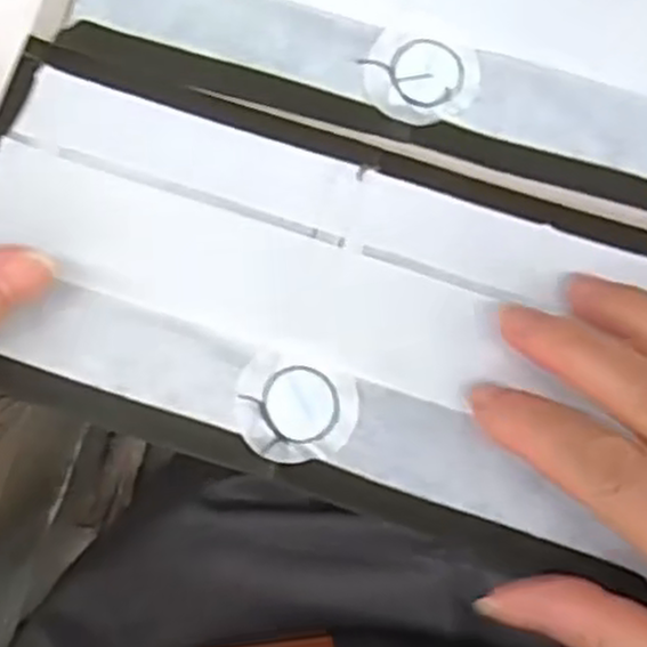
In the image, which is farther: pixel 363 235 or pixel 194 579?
pixel 194 579

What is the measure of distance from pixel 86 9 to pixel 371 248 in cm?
11.9

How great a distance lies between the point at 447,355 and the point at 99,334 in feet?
0.344

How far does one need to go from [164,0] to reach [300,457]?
15.0 centimetres

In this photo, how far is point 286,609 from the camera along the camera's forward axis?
43.4 centimetres

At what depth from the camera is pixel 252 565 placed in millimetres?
440

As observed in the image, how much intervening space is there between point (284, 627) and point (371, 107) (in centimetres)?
27.3

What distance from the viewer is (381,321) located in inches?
10.37

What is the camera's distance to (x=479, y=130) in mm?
274

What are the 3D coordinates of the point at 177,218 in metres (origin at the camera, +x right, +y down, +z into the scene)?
(-0.045, -0.032, 0.260)

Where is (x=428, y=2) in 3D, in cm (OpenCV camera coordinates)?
(3.4, -10.5, 27.8)

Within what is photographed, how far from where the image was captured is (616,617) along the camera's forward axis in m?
0.247

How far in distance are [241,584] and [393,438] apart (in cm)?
21.3

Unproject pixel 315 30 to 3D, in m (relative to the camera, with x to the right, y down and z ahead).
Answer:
(-0.003, -0.095, 0.273)

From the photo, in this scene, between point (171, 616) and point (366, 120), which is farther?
point (171, 616)

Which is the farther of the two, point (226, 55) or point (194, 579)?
point (194, 579)

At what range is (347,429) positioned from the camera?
10.12 inches

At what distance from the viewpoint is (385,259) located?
266 millimetres

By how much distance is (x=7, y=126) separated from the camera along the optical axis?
10.13 inches

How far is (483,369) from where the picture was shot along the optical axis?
0.862 feet

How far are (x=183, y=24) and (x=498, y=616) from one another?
0.202m
